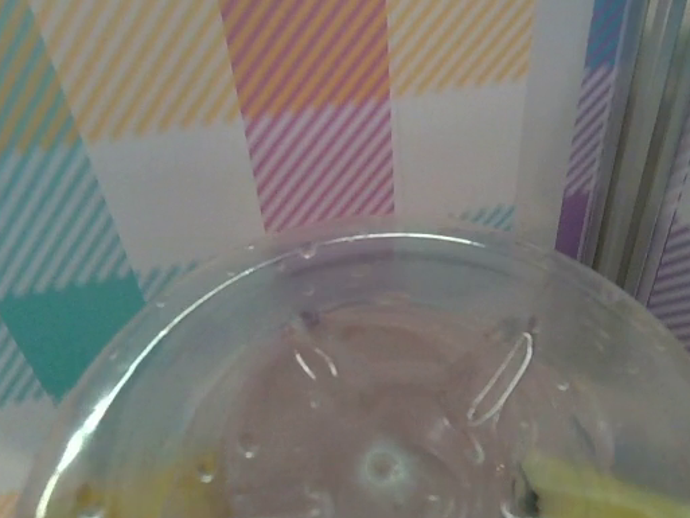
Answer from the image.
What is the distance between the camera and point x=43, y=267?
A: 50.7 centimeters B: 78.5 centimeters C: 121.4 centimeters D: 32.7 centimeters
=> D
Estimate the camera's range to point x=358, y=187.
A: 34.3 centimeters B: 61.5 centimeters
=> A
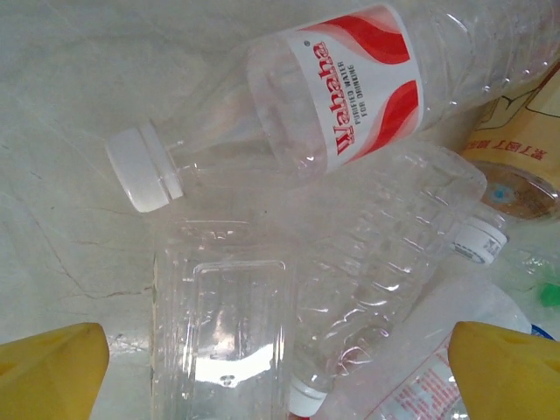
What is the distance between the camera and point x=266, y=18?
A: 17.2 centimeters B: 4.7 centimeters C: 8.9 centimeters D: 2.4 centimeters
=> A
Estimate the camera's range to point x=358, y=190.
A: 9.5 centimeters B: 20.7 centimeters
=> B
